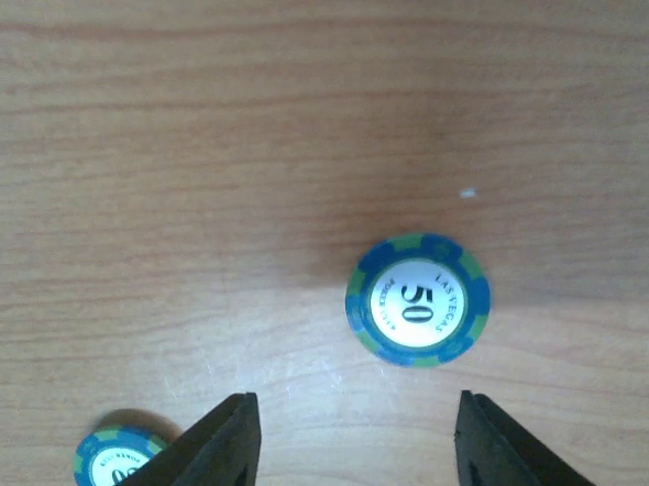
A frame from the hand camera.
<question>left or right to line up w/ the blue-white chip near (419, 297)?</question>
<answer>right</answer>
